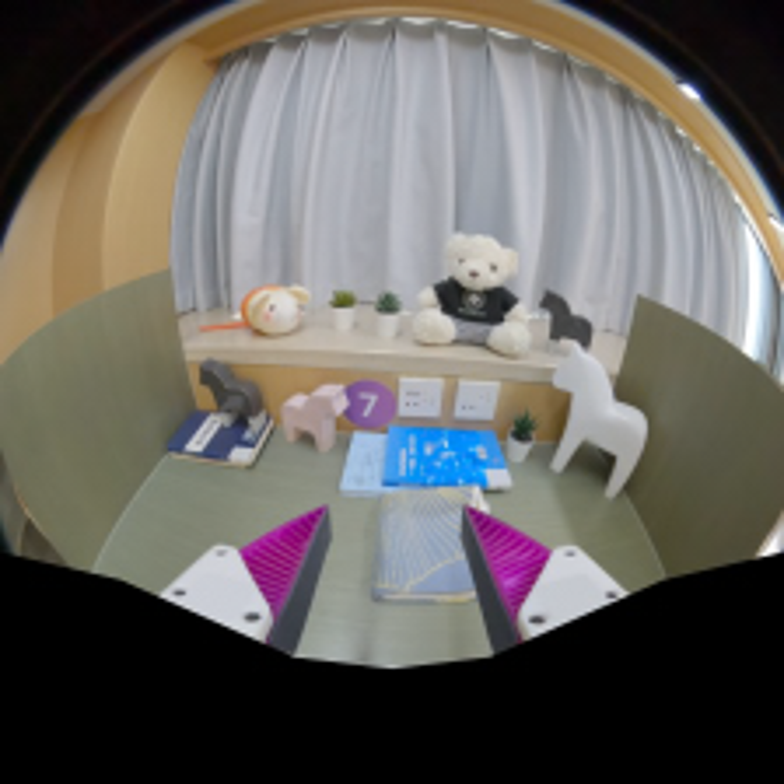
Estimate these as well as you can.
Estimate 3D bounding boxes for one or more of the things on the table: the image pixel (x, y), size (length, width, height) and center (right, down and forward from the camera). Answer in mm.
grey patterned notebook: [421, 558]; [209, 167, 24]; [60, 231, 424] mm

